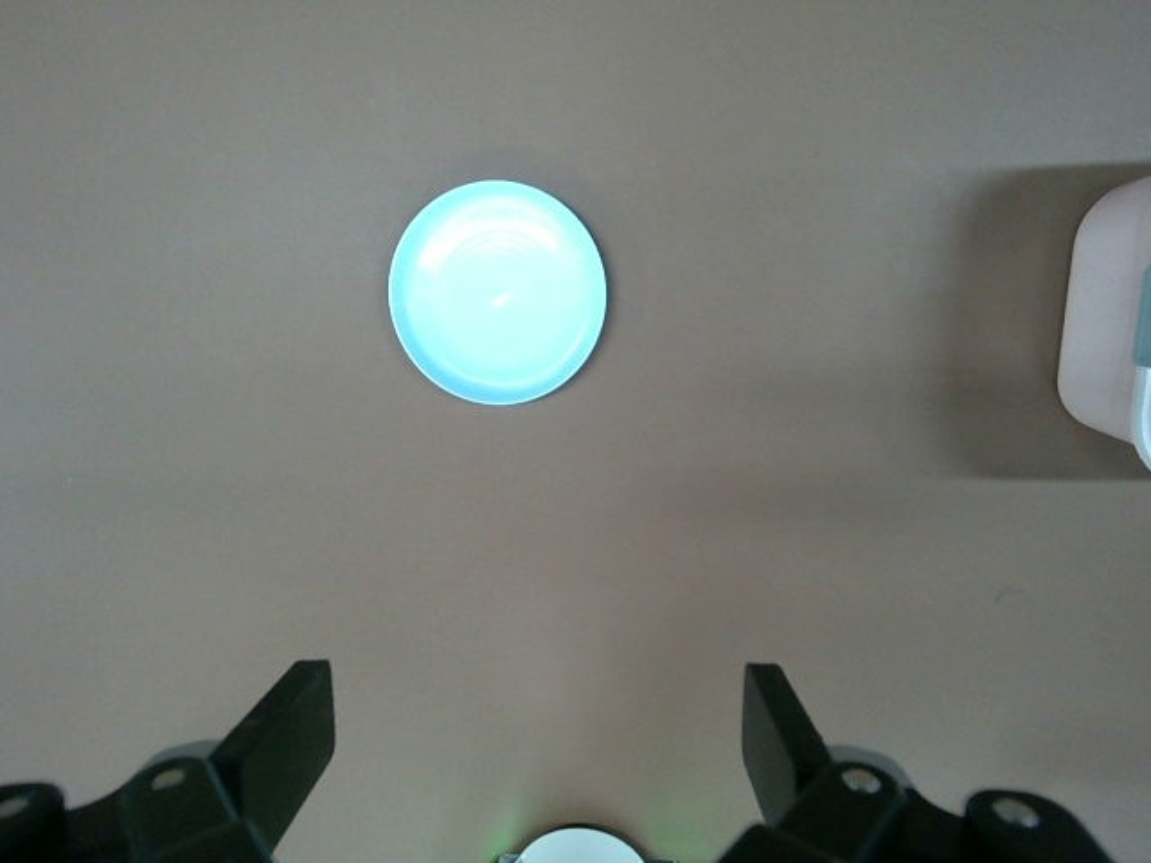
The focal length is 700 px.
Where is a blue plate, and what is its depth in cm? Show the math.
Location: (500, 292)
Edge pixels: (497, 180), (497, 405)
Apparent size = 405 - 180 = 225 px
Real size ≈ 18.7 cm
Distance from the camera = focal length × real size / apparent size = 700 × 18.7 / 225 = 58.2 cm
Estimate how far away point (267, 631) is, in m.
0.690
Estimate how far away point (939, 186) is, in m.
0.560
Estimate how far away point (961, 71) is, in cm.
54.2
